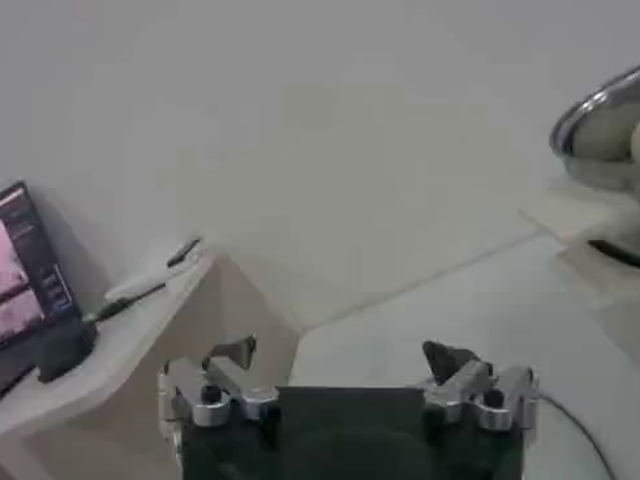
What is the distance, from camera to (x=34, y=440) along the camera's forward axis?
910 mm

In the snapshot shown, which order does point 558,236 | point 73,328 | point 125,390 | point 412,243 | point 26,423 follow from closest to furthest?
1. point 558,236
2. point 26,423
3. point 73,328
4. point 412,243
5. point 125,390

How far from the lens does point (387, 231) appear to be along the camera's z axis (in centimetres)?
67.6

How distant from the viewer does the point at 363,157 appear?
64.0 centimetres

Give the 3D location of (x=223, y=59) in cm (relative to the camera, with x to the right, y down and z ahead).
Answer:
(-13.7, -25.7, 61.2)

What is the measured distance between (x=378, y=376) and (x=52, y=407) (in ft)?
1.182

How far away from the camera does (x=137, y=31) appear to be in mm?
610

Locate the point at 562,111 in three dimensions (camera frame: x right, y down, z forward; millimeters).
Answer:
(335, -177, 591)

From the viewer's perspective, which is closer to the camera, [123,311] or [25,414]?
[25,414]

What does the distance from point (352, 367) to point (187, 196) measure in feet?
1.212

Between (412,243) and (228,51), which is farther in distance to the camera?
(412,243)

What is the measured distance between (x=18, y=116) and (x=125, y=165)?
0.181 meters

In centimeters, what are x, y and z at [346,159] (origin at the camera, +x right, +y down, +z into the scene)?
(3.9, -12.0, 64.4)

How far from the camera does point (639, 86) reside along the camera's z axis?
0.377 m

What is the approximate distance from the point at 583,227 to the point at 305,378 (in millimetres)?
452

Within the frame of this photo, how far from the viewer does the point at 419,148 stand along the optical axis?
2.058 ft

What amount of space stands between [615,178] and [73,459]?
109.6 cm

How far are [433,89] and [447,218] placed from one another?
19.1 cm

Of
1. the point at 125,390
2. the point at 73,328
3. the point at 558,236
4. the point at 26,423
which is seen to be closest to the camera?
the point at 558,236

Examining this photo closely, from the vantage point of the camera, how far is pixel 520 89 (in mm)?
585

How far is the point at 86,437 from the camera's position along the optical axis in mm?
890

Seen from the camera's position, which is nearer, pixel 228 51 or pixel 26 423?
pixel 26 423

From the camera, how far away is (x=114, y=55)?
2.052ft
